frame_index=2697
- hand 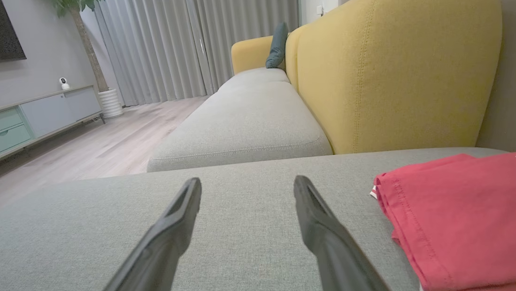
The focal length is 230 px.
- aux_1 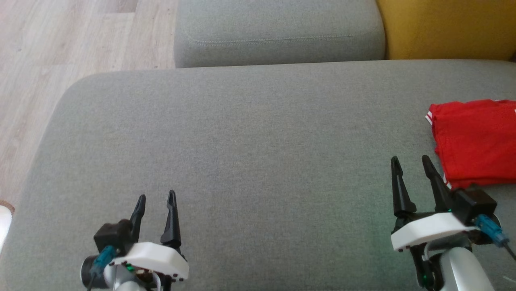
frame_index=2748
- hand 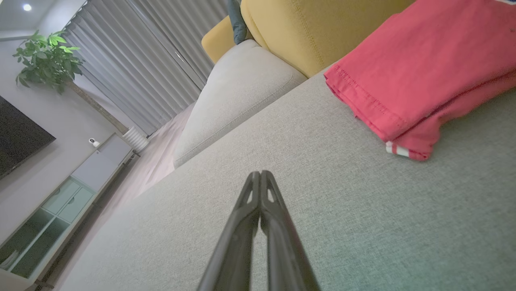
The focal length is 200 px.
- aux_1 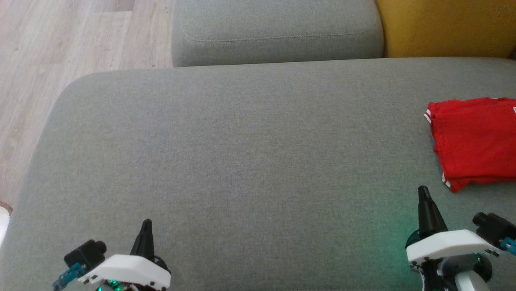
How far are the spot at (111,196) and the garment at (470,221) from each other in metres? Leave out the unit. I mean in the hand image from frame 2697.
0.50
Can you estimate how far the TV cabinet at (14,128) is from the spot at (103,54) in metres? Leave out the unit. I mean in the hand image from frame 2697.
2.18
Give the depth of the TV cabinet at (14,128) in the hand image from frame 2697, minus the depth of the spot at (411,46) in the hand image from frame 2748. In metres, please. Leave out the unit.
1.66
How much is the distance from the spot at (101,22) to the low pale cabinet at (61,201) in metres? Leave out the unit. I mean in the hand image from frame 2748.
2.92
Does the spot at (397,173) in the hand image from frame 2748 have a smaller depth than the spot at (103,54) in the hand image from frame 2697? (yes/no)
yes
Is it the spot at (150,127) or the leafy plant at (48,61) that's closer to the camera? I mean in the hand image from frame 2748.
leafy plant at (48,61)
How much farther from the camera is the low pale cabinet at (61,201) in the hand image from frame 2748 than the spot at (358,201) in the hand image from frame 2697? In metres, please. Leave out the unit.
1.61
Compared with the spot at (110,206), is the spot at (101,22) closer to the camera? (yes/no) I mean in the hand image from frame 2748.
no
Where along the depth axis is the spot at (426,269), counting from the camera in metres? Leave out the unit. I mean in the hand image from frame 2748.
0.12
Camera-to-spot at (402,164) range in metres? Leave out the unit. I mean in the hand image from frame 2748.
0.16
